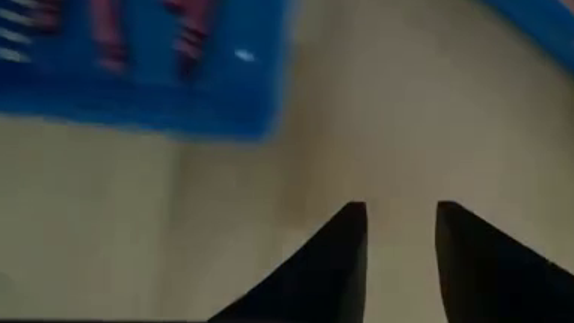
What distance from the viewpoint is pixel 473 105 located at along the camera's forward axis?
0.660ft

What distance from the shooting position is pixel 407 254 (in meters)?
0.208

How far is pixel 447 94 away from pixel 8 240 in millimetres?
190

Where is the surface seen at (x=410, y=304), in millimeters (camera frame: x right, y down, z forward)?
(54, 62, 209)

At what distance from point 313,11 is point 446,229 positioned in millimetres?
135

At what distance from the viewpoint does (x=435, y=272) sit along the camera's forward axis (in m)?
0.208

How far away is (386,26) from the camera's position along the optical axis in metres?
0.200

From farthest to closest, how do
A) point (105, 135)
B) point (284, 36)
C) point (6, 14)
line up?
point (105, 135) > point (6, 14) > point (284, 36)

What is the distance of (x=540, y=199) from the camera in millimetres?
203

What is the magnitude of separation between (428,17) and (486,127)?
5.4cm

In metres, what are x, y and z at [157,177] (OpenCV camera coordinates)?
(-0.052, 0.006, 0.210)

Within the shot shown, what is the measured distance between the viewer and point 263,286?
0.069m

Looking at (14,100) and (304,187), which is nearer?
(14,100)

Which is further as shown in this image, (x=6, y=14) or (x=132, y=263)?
(x=132, y=263)

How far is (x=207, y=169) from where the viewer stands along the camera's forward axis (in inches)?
8.22

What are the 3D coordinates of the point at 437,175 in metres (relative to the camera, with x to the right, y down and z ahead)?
(0.065, 0.006, 0.204)

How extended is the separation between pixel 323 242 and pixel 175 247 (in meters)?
0.141

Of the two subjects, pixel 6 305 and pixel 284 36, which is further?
pixel 6 305

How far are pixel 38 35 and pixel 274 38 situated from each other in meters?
0.108

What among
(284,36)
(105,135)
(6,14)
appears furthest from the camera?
(105,135)

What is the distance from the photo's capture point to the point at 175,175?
210 mm

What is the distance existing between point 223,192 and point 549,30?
14.4 centimetres

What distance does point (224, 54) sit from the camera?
7.95 inches
